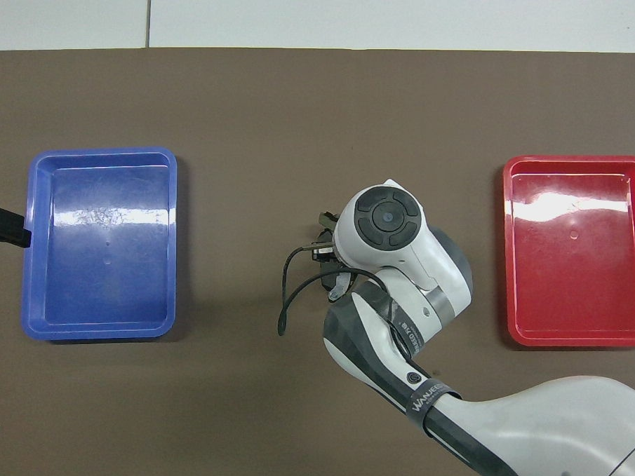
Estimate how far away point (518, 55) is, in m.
0.901
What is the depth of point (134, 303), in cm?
84.4
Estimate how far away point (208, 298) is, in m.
0.850
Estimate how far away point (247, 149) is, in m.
0.883
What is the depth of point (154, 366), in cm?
83.7
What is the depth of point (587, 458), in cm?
36.0
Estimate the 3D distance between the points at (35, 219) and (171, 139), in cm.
27.1
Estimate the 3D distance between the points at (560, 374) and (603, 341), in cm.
9.0
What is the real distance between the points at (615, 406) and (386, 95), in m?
0.674
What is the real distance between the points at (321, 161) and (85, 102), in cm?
45.3
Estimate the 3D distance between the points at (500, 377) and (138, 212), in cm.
70.6
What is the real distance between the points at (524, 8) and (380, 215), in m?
0.677
